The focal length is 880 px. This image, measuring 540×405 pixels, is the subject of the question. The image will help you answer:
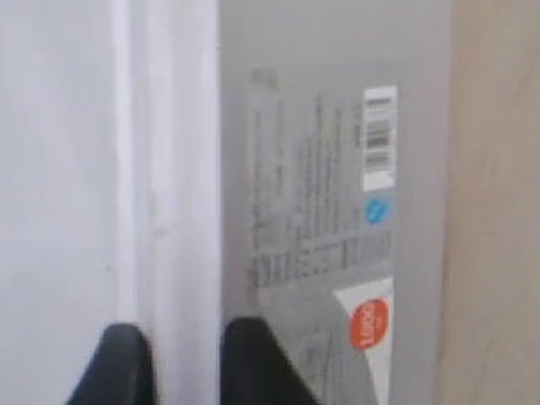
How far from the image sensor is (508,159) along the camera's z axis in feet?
0.50

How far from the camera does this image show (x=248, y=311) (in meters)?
0.13

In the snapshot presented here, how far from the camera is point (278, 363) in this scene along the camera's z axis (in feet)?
0.34

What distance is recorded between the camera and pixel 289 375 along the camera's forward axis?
0.333ft

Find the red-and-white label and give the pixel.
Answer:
(373, 325)

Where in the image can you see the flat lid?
[13,118]

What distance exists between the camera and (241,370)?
4.01 inches

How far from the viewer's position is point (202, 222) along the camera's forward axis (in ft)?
0.38

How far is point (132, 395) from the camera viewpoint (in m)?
0.10
